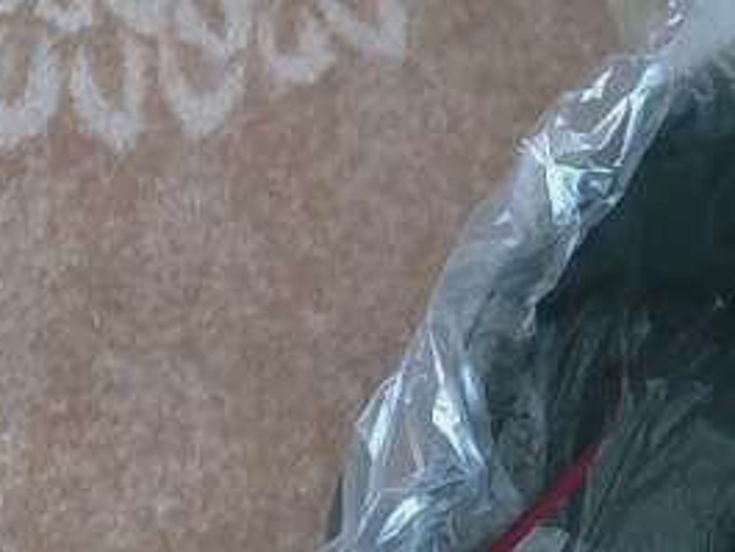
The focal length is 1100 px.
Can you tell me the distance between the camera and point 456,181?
0.506m

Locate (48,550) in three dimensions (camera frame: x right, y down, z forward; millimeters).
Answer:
(-126, 108, 419)

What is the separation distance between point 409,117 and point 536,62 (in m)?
0.072

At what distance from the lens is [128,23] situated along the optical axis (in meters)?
0.493

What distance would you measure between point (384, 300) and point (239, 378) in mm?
73

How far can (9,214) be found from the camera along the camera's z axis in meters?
0.455

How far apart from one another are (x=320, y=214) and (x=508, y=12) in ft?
0.471

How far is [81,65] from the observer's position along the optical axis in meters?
0.482

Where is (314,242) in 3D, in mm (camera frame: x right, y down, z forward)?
(-24, -14, 482)

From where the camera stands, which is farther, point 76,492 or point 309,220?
point 309,220

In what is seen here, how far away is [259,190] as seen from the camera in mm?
484

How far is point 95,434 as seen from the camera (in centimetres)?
43.7

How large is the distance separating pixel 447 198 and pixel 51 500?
21.8cm

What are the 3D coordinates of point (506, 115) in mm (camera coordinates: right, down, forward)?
(64, -75, 521)

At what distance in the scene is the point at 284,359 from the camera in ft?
1.522

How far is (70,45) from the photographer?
0.484 m

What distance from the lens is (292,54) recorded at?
50.7cm

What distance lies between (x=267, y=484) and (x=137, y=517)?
0.179 ft

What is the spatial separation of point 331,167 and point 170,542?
0.587 feet
